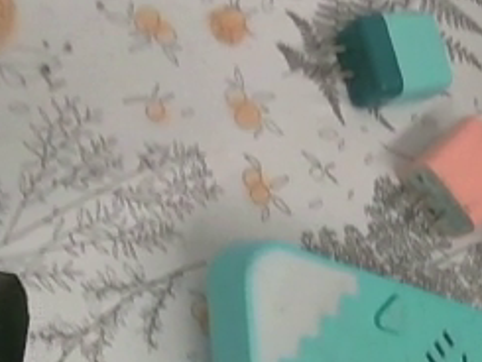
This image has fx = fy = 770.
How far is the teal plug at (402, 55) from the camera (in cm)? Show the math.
Actual size ≈ 5.2 cm
Edge pixels: (340, 66), (444, 48)
Size in pixels = √((444 - 340)² + (66 - 48)²) = 106 px
Depth = focal length · actual size / size in pixels = 770 · 5.2 / 106 = 37.8 cm
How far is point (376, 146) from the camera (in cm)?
37.5
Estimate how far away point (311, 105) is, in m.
0.367
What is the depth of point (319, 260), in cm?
29.4
